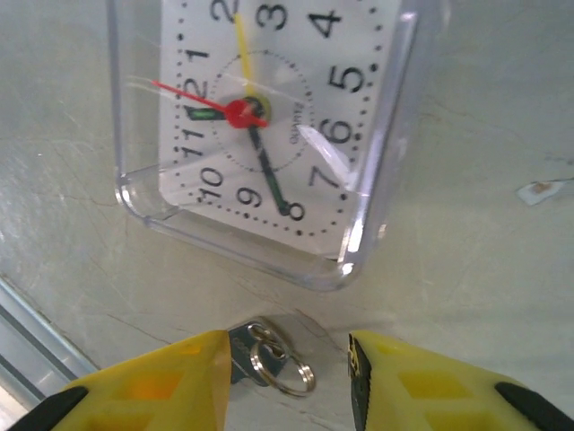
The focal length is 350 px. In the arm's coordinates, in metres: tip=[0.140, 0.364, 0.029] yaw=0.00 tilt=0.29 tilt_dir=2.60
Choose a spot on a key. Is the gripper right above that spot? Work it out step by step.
Key: pixel (243, 347)
Where the gripper would land: (302, 311)
Error right in the picture ≈ -0.020 m
Error up in the picture ≈ -0.017 m
Picture right, in the arm's axes = (cos(yaw), sin(yaw)) = (cos(0.00), sin(0.00)) = (1.000, 0.000)
Picture up, in the arm's axes = (-sin(yaw), cos(yaw)) = (0.000, 1.000)
Move = error right * picture right + error up * picture up = -0.020 * (1.000, 0.000) + (-0.017) * (0.000, 1.000) = (-0.020, -0.017) m
New position = tip + move = (0.140, 0.364) + (-0.020, -0.017) = (0.120, 0.347) m
Distance to move = sqrt((-0.020)^2 + (-0.017)^2) = 0.026 m
Lined up (within 0.02 m)? 0.026 >= 0.02, so no
